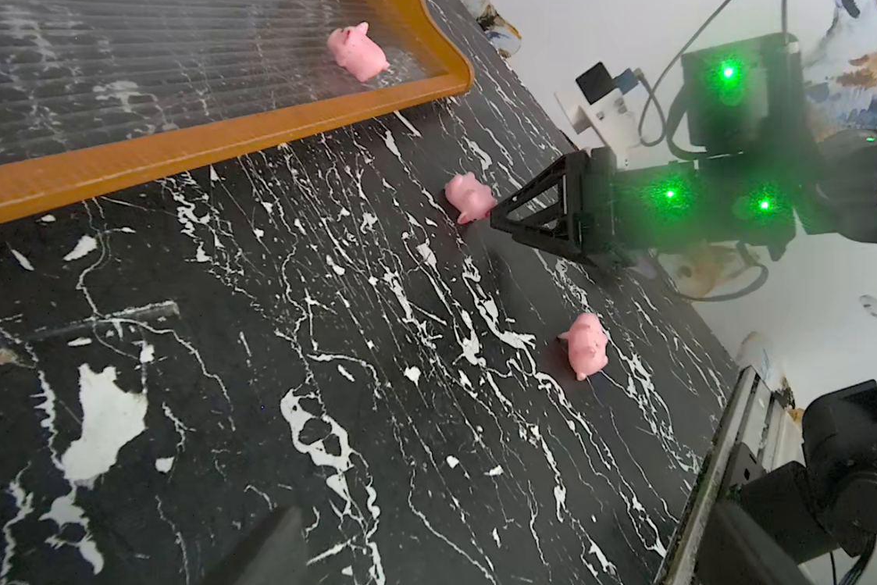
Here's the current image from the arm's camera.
Relative to the pink pig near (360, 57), which way, right or left in the camera view, is the gripper's sideways misalignment? right
Which way should the gripper move sideways to back away from the pink pig, right or left, from the camera's view? right
